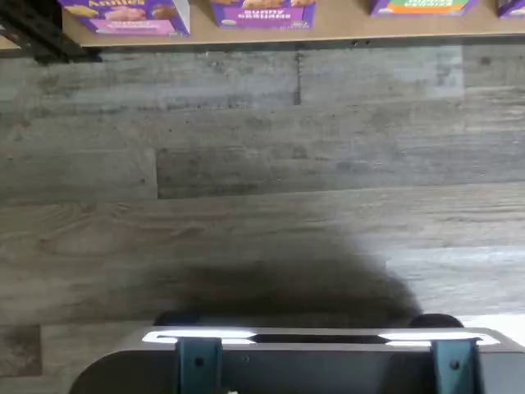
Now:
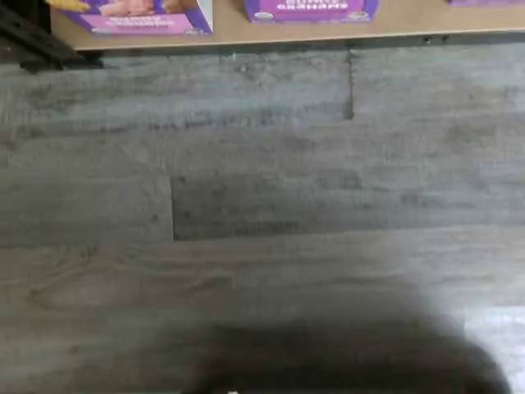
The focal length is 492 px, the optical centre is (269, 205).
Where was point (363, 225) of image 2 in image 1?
[308, 187]
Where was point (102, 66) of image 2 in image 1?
[101, 60]
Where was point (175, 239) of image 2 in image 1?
[158, 198]
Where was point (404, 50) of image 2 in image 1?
[339, 51]
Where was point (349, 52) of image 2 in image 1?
[297, 52]
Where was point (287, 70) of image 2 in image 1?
[249, 65]
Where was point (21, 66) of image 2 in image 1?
[35, 59]
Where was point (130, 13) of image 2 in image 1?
[127, 18]
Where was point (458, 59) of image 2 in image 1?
[380, 58]
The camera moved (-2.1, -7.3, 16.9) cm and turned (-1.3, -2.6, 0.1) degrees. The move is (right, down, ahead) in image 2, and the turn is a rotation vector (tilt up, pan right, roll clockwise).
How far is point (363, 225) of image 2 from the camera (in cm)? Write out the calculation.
Match in image 1: (308, 187)
Lens distortion: small
With the camera's turn undone = (308, 187) rotated by (1.3, 2.6, -0.1) degrees = (331, 176)
Disparity in y = 176 - 225 = -49 px
Pixels from centre = 176 - 205 = -29 px
Depth = (focal length * move down - pixels from centre * move ahead) / disparity = (492 * (-7.3) - (-29) * 16.9) / (-49) = (-3591.6 - (-490.1)) / (-49) = -3101.5 / (-49) = 63.3 cm
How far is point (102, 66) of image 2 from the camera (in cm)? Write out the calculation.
Match in image 1: (101, 60)
Lens distortion: small
With the camera's turn undone = (101, 60) rotated by (1.3, 2.6, -0.1) degrees = (124, 50)
Disparity in x = 124 - 102 = 22 px
Pixels from centre = 124 - 269 = -145 px
Depth = (focal length * move right - pixels from centre * move ahead) / disparity = (492 * (-2.1) - (-145) * 16.9) / 22 = (-1033.2 - (-2450.5)) / 22 = 1417.3 / 22 = 64.4 cm
